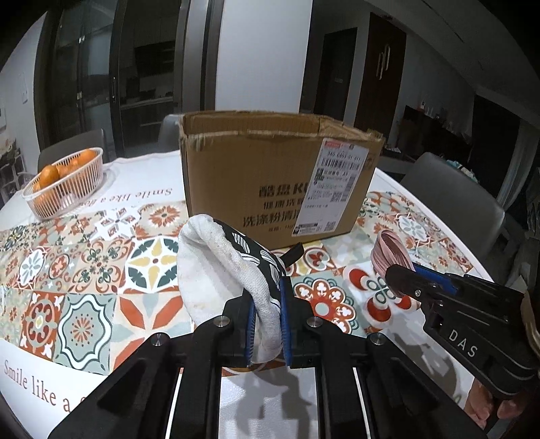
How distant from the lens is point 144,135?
2.588 metres

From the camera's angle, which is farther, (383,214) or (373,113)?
(373,113)

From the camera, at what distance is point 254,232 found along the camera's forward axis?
0.755 feet

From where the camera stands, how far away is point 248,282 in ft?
0.304

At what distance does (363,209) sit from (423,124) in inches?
121.32

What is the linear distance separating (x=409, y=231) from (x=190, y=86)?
1514 millimetres

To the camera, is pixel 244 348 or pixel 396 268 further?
pixel 396 268

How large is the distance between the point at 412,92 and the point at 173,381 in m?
3.460

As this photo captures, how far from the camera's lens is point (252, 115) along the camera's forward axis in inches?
10.89

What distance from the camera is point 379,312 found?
20.2 centimetres

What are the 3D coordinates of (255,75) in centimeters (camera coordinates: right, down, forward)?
(-7.9, -99.0, 106.9)

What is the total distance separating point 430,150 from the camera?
7.784 ft

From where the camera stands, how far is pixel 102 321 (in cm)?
15.4

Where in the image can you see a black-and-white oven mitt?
(219,267)

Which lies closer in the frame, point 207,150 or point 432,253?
point 207,150

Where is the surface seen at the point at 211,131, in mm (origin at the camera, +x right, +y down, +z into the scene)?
(-81, -141, 269)

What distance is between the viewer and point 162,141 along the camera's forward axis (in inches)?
21.70

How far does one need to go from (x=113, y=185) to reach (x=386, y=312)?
0.567 meters

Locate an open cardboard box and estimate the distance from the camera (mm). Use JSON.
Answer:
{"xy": [270, 182], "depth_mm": 196}
